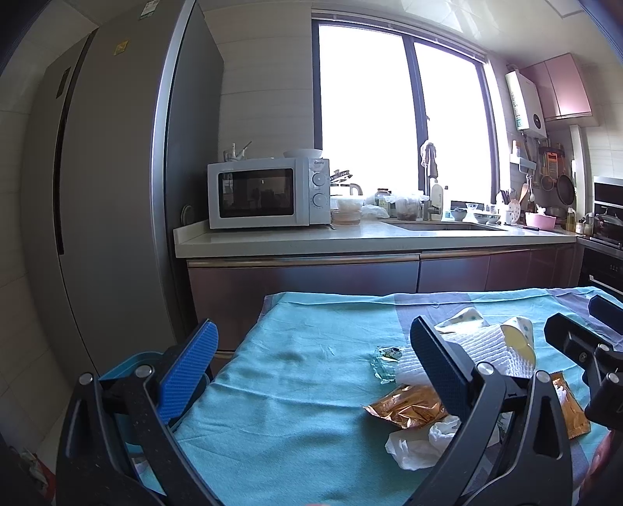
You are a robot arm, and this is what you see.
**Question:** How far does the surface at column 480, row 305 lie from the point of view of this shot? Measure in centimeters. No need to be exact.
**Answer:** I'd estimate 38 centimeters.

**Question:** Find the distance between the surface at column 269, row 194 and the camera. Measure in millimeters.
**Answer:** That's 814 millimeters.

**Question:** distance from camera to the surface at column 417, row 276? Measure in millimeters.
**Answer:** Roughly 713 millimeters.

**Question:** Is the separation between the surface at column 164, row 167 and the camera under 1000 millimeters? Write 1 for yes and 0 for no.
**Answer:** 1

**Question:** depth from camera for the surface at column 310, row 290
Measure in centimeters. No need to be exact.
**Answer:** Approximately 69 centimeters.

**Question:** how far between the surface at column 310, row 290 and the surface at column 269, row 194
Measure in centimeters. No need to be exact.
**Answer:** Around 37 centimeters.

